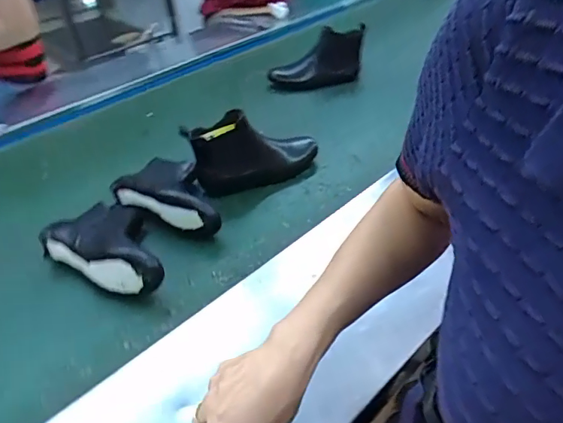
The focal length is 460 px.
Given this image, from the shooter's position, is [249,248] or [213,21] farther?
[213,21]

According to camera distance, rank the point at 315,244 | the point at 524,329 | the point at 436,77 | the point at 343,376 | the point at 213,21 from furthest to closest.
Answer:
the point at 213,21
the point at 315,244
the point at 343,376
the point at 436,77
the point at 524,329

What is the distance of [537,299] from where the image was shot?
198 mm

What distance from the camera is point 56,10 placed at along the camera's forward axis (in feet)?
6.988

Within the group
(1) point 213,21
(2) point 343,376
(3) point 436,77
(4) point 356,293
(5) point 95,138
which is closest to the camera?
(3) point 436,77

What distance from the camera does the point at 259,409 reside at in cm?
35.2

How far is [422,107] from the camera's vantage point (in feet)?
0.926

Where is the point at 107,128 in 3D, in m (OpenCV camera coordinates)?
(-0.409, -0.195, 1.052)

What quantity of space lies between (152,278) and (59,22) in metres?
2.111

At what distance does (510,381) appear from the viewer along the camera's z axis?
20.1 centimetres

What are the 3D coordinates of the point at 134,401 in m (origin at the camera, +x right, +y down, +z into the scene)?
(-0.165, 0.212, 0.500)

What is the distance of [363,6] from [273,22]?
0.359 meters

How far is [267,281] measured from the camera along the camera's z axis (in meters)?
0.634

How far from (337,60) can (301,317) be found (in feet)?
3.112

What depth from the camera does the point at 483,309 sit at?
8.50 inches

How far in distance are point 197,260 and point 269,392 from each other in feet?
1.220

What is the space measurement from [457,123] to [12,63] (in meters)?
1.291

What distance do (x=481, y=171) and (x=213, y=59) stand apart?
1.231 m

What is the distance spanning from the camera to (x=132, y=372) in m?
0.525

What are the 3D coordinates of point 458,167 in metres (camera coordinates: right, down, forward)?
(0.088, -0.022, 0.232)

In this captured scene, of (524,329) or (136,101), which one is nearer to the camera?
(524,329)

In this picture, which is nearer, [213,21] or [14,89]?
[14,89]

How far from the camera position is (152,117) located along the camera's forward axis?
1121 mm
